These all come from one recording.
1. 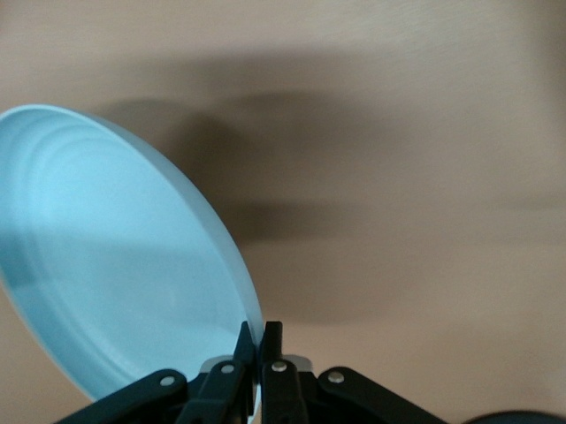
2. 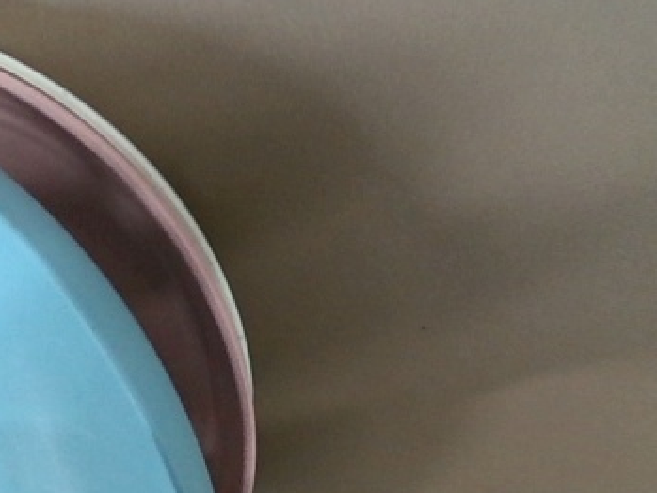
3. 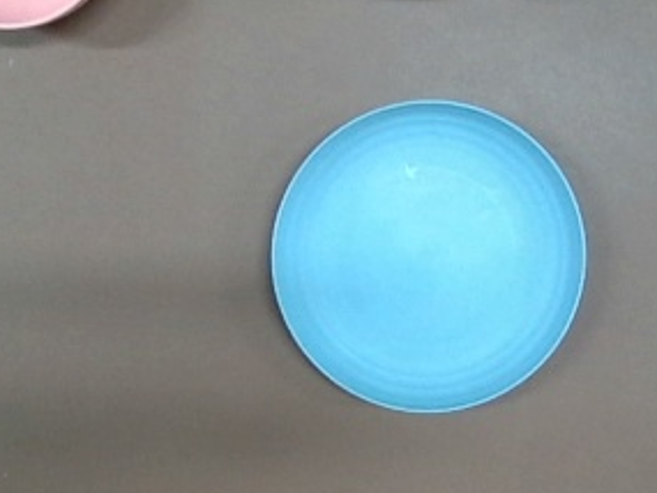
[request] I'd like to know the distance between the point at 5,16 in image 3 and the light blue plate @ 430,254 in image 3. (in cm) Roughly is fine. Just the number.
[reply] 30
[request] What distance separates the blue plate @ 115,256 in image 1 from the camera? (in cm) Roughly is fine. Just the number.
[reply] 19
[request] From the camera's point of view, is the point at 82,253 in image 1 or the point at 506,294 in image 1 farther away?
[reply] point at 506,294 in image 1
